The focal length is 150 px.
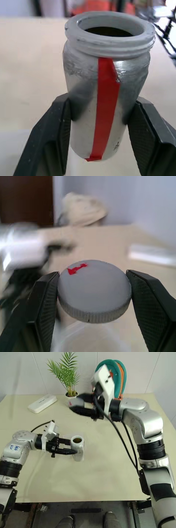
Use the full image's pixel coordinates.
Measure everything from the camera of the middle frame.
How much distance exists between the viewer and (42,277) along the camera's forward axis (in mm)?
90

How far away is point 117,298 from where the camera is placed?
0.280 ft

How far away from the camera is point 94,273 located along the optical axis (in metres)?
0.103

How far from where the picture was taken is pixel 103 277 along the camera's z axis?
0.099 meters

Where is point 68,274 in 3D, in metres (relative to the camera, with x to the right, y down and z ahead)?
(-0.014, 0.007, 0.102)

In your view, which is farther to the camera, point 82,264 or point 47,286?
point 82,264

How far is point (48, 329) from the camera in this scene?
70 mm

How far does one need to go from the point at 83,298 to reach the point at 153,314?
0.037 m

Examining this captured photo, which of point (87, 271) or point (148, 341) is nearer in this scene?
point (148, 341)

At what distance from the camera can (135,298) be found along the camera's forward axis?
0.291 ft

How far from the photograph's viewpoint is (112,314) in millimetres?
80

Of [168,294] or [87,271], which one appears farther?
[87,271]

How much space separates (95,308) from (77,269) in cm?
3.6

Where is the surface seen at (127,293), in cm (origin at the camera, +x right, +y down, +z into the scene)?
(2.4, 1.8, 8.9)

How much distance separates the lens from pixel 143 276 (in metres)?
0.085

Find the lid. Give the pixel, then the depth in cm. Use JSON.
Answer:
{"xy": [93, 290], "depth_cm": 9.0}
